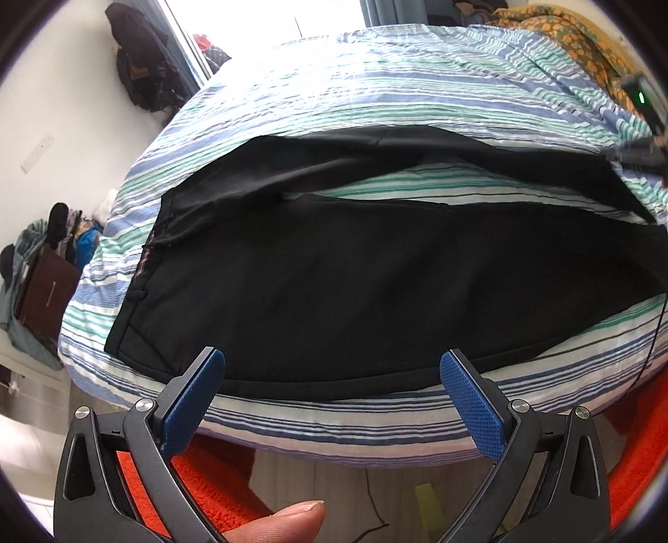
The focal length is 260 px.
Input: So how far away from us is the striped bedspread seen at (376, 84) in this picture, in cm? A rough figure will do. Tell me briefly.
Output: The camera is 49 cm from the striped bedspread seen at (376, 84).
Input: So how far away from us is the spot at pixel (206, 278) in this picture, in cm? A rough figure will do. Tell me briefly.
Output: The camera is 28 cm from the spot at pixel (206, 278).
Input: So how far away from us is the spot at pixel (414, 174) in this picture, in cm? A rough figure will do. Tell me briefly.
Output: The camera is 31 cm from the spot at pixel (414, 174).
Input: So how far away from us is the spot at pixel (292, 445) in this picture, in cm? A rough figure will do. Tell me briefly.
Output: The camera is 19 cm from the spot at pixel (292, 445).
Input: So how far away from us is the spot at pixel (250, 313) in this picture, in cm? A rough figure will do. Tell me briefly.
Output: The camera is 25 cm from the spot at pixel (250, 313).
